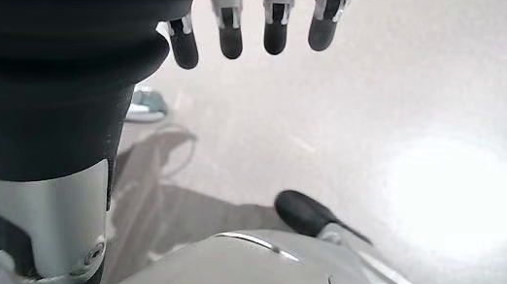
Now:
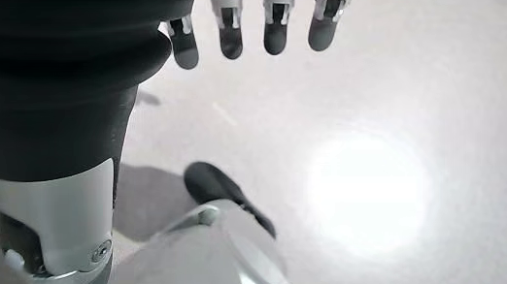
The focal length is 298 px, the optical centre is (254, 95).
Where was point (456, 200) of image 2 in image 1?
out of view
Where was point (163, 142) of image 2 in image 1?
[251, 177]
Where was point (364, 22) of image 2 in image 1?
[413, 33]
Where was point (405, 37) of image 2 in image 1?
[458, 37]
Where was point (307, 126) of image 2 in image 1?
[380, 140]
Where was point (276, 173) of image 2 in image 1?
[360, 190]
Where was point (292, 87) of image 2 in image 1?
[357, 106]
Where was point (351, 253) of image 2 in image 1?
[454, 258]
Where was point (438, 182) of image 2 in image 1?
out of view
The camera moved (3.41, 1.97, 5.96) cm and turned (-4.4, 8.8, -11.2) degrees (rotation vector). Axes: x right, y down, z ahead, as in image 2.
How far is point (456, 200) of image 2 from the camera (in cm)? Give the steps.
Match in image 1: out of view, so can't triangulate
Depth ≈ 49.4 cm
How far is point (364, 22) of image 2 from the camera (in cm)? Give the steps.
Match in image 1: (413, 33)
Lens distortion: small
Without the rotation = (413, 33) rotated by (4.4, -8.8, 11.2) degrees = (371, 40)
Parallax in y = 40 - 22 = 18 px
Pixels from centre = 40 - 95 = -55 px
Depth = (focal length · move down - pixels from centre · move ahead) / parallax = (298 · 1.97 - (-55) · 5.96) / 18 = (587.06 - (-327.8)) / 18 = 914.86 / 18 = 50.8 cm
